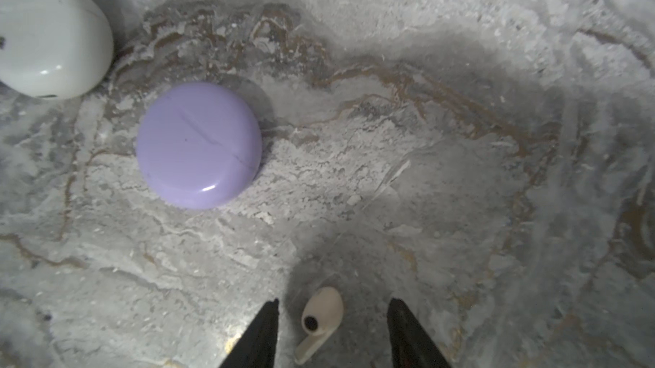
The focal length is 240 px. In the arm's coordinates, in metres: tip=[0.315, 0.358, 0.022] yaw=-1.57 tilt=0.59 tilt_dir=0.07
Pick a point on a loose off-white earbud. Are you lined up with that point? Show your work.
Loose off-white earbud: at (323, 313)
Where the gripper would land: (331, 309)
Error right in the picture ≈ -0.003 m
Error up in the picture ≈ -0.002 m
Picture right, in the arm's axes = (cos(yaw), sin(yaw)) = (cos(-1.57), sin(-1.57)) = (0.001, -1.000)
Picture up, in the arm's axes = (-sin(yaw), cos(yaw)) = (1.000, 0.001)
Move = error right * picture right + error up * picture up = -0.003 * (0.001, -1.000) + (-0.002) * (1.000, 0.001) = (-0.002, 0.003) m
Goal = tip + move = (0.315, 0.358) + (-0.002, 0.003) = (0.313, 0.361) m
Length of the move = sqrt((-0.002)^2 + 0.003^2) = 0.004 m
Lined up (within 0.02 m)? 0.004 < 0.02, so yes
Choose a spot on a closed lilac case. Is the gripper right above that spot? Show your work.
Closed lilac case: at (198, 144)
Where the gripper would land: (331, 309)
Error right in the picture ≈ -0.051 m
Error up in the picture ≈ 0.061 m
Picture right, in the arm's axes = (cos(yaw), sin(yaw)) = (cos(-1.57), sin(-1.57)) = (0.001, -1.000)
Picture up, in the arm's axes = (-sin(yaw), cos(yaw)) = (1.000, 0.001)
Move = error right * picture right + error up * picture up = -0.051 * (0.001, -1.000) + 0.061 * (1.000, 0.001) = (0.061, 0.051) m
Goal = tip + move = (0.315, 0.358) + (0.061, 0.051) = (0.376, 0.409) m
Length of the move = sqrt(0.061^2 + 0.051^2) = 0.080 m
Lined up (within 0.02 m)? 0.080 >= 0.02, so no
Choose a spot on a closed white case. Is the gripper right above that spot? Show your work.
Closed white case: at (49, 38)
Where the gripper would land: (331, 309)
Error right in the picture ≈ -0.115 m
Error up in the picture ≈ 0.103 m
Picture right, in the arm's axes = (cos(yaw), sin(yaw)) = (cos(-1.57), sin(-1.57)) = (0.001, -1.000)
Picture up, in the arm's axes = (-sin(yaw), cos(yaw)) = (1.000, 0.001)
Move = error right * picture right + error up * picture up = -0.115 * (0.001, -1.000) + 0.103 * (1.000, 0.001) = (0.103, 0.115) m
Goal = tip + move = (0.315, 0.358) + (0.103, 0.115) = (0.418, 0.473) m
Length of the move = sqrt(0.103^2 + 0.115^2) = 0.154 m
Lined up (within 0.02 m)? 0.154 >= 0.02, so no
